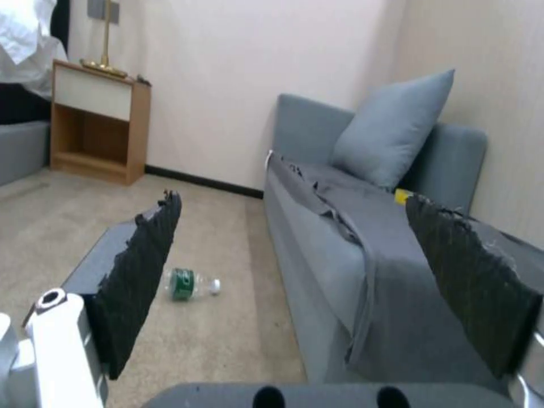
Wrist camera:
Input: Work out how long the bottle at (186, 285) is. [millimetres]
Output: I'd say 158 millimetres.
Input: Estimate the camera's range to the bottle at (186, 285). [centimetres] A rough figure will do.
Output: The depth is 79 centimetres.
